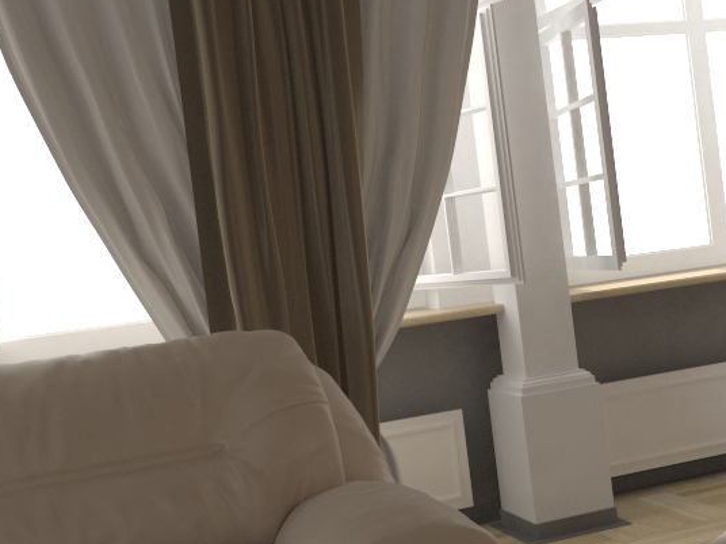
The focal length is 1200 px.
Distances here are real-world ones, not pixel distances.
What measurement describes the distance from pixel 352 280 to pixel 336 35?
70 cm

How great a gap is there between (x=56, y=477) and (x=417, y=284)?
2.05 meters

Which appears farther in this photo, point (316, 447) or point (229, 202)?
point (229, 202)

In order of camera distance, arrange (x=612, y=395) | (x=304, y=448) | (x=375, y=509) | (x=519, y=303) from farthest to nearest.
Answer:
(x=612, y=395) > (x=519, y=303) > (x=304, y=448) > (x=375, y=509)

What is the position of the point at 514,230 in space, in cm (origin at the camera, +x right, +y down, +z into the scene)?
(49, -13, 388)

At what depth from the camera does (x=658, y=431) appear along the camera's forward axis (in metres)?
4.51

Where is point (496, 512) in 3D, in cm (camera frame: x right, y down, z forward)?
(49, 89, 443)

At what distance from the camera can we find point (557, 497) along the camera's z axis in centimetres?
406

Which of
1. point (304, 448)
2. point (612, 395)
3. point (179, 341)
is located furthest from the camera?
point (612, 395)

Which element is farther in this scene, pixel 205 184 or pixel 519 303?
pixel 519 303

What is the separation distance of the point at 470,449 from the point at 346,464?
67.4 inches

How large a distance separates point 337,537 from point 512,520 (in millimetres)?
2086

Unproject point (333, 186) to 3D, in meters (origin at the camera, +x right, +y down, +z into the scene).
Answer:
(-0.08, -0.25, 3.47)

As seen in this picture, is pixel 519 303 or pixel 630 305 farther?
pixel 630 305

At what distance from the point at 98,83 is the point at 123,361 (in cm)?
95

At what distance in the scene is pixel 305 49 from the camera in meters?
3.44

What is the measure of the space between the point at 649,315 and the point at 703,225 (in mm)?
524

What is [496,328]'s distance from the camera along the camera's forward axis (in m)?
4.44

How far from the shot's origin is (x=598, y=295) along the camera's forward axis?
14.1 feet

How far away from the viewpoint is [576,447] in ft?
13.4

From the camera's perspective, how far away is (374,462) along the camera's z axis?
2813mm

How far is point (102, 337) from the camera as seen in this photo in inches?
164

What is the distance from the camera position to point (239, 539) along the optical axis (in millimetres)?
2578
